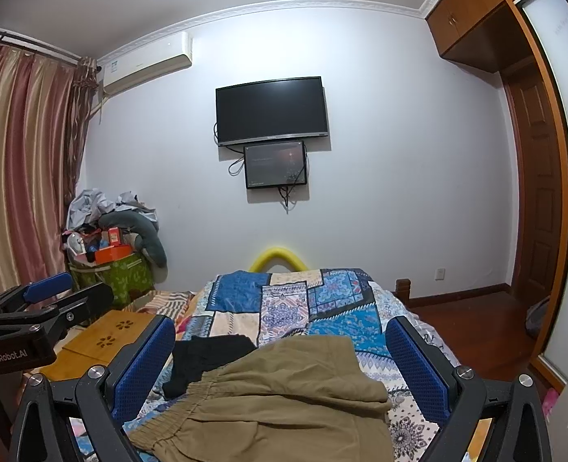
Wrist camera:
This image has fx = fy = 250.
How far back from the lens is the patterned bed cover located at (286, 301)?
0.87 meters or so.
The surface at (440, 294) is how far from the camera?
Estimated at 1.69 meters.
Which one is more distant from the lens: the black garment located at (205, 358) or the heaped green laundry bag located at (119, 273)?
The heaped green laundry bag is further.
For my depth test, please say which of the wooden lap tray located at (103, 338) and the surface at (441, 172) is the farther object.
The surface at (441, 172) is more distant.
Which is further into the scene, the surface at (463, 376) or the surface at (91, 268)?
The surface at (91, 268).
